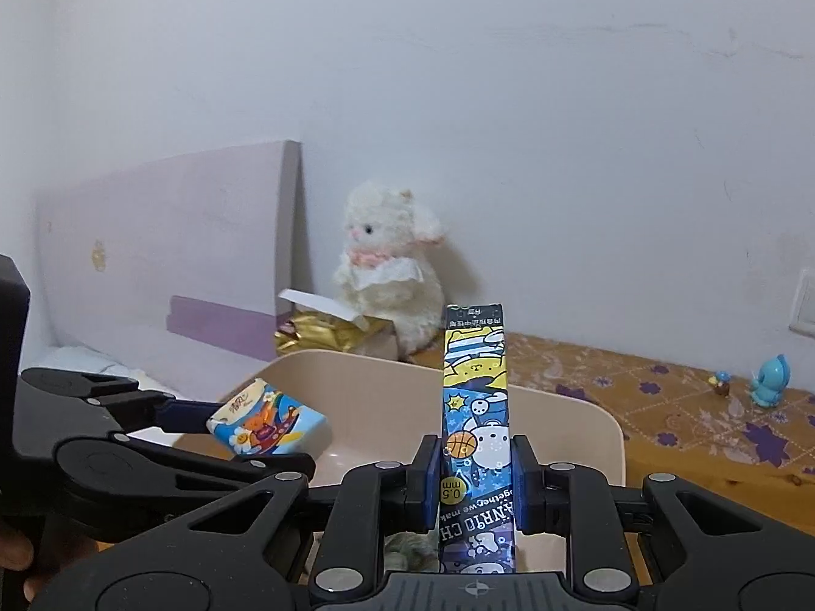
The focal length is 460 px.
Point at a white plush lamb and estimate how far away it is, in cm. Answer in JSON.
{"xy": [386, 276], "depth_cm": 57.4}
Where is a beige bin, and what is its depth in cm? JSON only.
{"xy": [379, 408], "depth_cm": 40.0}
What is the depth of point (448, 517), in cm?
12.0
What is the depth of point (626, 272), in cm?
59.2
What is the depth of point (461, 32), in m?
0.520
